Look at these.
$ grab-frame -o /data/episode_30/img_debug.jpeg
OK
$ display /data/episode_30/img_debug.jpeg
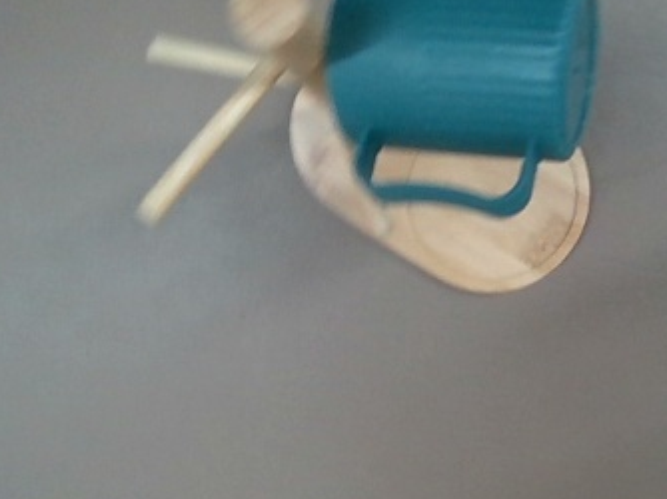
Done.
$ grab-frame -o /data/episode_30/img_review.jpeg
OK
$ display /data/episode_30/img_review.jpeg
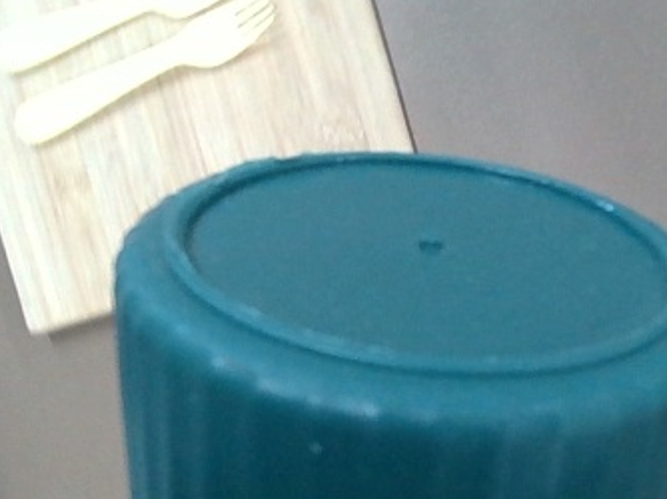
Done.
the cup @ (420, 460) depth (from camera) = 2.9in
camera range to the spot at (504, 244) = 3.9in
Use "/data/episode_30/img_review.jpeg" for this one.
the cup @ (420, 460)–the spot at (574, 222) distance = 1.8in
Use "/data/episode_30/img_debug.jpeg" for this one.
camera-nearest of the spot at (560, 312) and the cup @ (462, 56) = the cup @ (462, 56)
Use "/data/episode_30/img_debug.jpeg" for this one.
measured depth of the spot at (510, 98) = 11.7in
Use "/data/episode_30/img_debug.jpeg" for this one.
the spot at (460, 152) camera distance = 13.3in
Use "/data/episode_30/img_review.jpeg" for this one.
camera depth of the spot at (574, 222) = 4.1in
